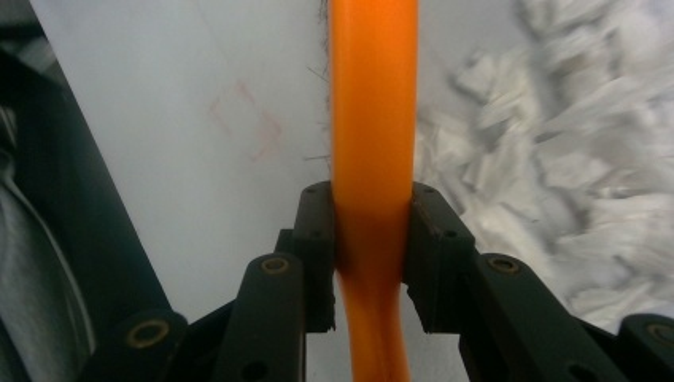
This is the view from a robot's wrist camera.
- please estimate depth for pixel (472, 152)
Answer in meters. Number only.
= 0.159
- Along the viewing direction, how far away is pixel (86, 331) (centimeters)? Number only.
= 28.4
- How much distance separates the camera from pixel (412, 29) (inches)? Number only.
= 3.4
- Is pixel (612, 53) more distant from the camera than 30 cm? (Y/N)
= N
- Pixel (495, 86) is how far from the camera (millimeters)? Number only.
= 156
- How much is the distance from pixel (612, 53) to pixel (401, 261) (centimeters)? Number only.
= 13.5
